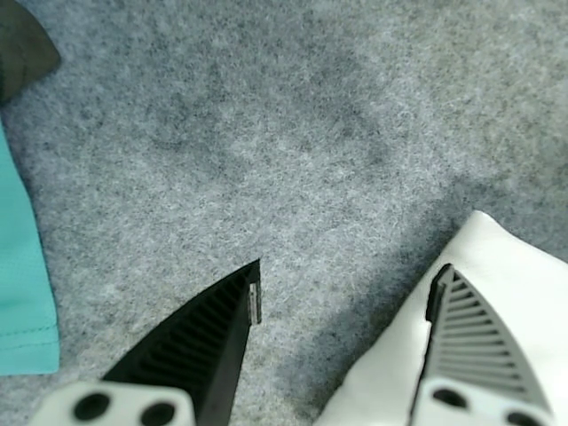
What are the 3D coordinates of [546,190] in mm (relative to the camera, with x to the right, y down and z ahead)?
(102, -7, 153)

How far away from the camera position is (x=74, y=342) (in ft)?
0.518

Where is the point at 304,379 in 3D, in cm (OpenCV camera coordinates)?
(1.2, 7.2, 17.2)

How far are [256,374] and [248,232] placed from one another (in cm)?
6.3

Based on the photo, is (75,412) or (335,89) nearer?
(75,412)

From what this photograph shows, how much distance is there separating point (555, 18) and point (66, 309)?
0.658 feet

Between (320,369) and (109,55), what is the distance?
144 mm

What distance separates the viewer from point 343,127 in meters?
0.140

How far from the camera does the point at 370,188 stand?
0.487ft

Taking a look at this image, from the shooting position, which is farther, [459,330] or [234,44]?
[234,44]

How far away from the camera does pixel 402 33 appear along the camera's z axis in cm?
13.1

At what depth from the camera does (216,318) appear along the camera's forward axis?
104 millimetres

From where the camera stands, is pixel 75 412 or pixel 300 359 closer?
pixel 75 412

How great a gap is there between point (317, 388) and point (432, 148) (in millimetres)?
110

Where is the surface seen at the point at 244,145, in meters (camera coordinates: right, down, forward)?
(-0.011, -0.022, 0.140)

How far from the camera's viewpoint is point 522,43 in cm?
13.4

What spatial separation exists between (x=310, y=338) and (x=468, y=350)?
3.58 inches

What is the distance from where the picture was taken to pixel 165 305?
156 millimetres

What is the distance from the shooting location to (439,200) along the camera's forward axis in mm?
152

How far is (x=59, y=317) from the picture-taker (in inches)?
6.07

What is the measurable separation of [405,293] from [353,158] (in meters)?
0.061
